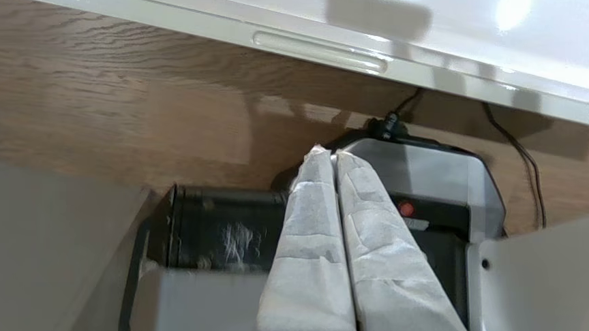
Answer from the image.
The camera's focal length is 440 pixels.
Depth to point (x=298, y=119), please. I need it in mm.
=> 1052 millimeters.
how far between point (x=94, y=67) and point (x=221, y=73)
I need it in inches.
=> Straight line: 10.9 inches.
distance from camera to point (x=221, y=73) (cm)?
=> It's roughly 100.4 centimeters from the lens.
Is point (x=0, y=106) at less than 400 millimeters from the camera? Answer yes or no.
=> no
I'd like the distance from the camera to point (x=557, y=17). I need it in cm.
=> It's roughly 63.8 centimeters from the lens.
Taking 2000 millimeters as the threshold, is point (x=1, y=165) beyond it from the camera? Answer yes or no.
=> no
